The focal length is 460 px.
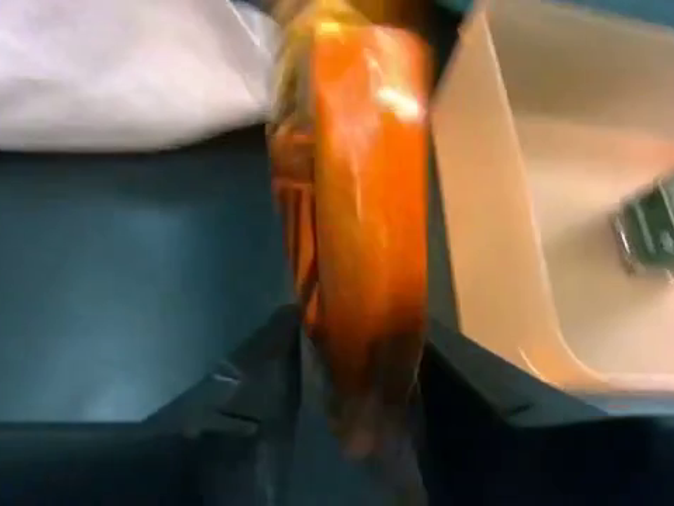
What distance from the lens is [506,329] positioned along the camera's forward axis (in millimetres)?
179

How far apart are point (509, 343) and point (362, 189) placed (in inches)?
5.25

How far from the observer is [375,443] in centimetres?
9.0

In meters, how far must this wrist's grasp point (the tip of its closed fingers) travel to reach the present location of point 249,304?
0.093

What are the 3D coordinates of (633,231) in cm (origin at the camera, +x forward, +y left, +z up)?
(25.8, -16.4, 1.2)

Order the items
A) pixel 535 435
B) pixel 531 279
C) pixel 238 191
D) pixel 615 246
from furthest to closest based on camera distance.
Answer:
pixel 615 246 > pixel 238 191 > pixel 531 279 > pixel 535 435

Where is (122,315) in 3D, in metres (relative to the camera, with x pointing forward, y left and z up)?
(0.176, 0.085, -0.025)

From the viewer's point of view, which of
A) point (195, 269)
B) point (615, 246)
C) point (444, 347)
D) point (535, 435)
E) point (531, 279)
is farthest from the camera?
point (615, 246)

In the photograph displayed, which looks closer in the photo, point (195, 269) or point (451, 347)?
point (451, 347)

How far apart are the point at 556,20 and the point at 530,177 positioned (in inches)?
3.28

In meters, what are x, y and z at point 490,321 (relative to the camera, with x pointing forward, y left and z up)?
(0.191, -0.063, -0.028)

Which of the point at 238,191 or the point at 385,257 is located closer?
the point at 385,257

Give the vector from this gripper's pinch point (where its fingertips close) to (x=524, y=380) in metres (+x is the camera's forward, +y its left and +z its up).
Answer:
(-0.040, -0.024, -0.001)

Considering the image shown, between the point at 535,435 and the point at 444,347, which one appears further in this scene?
the point at 444,347

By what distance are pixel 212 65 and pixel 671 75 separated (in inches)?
10.34

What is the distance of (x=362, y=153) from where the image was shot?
6.6 centimetres

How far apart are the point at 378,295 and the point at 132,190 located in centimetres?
16.4

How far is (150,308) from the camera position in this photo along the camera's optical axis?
0.591 ft

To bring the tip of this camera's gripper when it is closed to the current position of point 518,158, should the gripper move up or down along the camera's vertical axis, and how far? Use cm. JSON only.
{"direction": "up", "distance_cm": 5.4}

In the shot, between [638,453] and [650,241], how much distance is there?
253mm

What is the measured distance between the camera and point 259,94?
0.201 meters

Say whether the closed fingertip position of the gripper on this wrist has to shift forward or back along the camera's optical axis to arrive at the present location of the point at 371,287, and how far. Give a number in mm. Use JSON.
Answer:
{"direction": "back", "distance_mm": 38}

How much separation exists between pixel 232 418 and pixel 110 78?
16.6 centimetres

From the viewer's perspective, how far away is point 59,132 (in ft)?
0.589

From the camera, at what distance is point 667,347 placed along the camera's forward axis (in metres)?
0.246

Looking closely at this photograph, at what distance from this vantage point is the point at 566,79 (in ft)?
0.886

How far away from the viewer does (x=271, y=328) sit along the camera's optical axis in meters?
0.089
